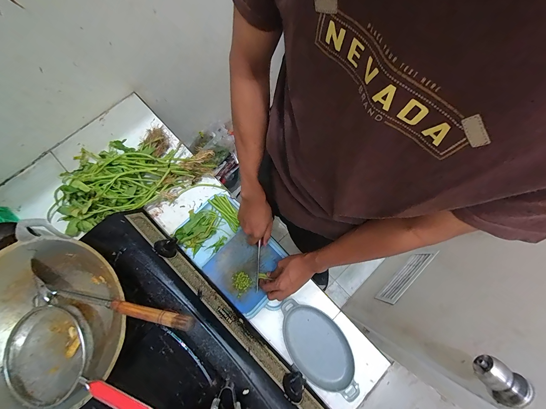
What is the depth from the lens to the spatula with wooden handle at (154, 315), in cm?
41.7
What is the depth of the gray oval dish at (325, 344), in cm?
60.4
